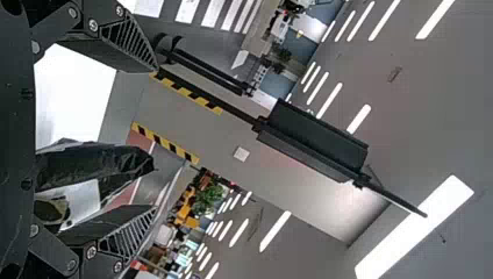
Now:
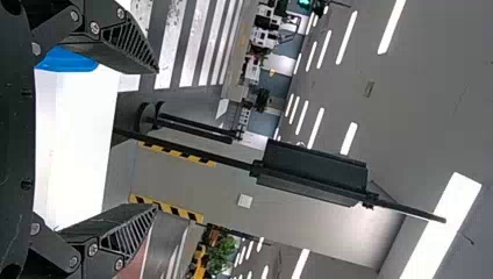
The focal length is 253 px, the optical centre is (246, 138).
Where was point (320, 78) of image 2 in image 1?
[347, 52]
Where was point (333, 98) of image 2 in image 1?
[354, 75]
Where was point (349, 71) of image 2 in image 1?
[380, 51]
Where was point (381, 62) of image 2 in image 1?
[418, 48]
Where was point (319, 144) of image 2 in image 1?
[327, 118]
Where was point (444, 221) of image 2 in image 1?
[425, 216]
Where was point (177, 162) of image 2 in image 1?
[184, 101]
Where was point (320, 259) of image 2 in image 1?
[298, 224]
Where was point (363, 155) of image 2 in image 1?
[368, 138]
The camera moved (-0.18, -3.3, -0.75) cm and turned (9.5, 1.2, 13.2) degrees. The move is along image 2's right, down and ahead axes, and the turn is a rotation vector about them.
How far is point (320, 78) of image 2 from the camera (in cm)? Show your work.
In image 1: (347, 52)
Lens distortion: small
Without the rotation = (347, 52) rotated by (-9.5, -1.2, -13.2) degrees = (320, 78)
Shift in x = 320 − 320 = 0 px, too small to triangulate
Estimated depth ≈ 795.1 cm
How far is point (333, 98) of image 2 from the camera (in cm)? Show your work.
In image 1: (354, 75)
Lens distortion: small
Without the rotation = (354, 75) rotated by (-9.5, -1.2, -13.2) degrees = (333, 97)
Shift in y = 97 − 98 = -1 px, too small to triangulate
Estimated depth ≈ 590.1 cm
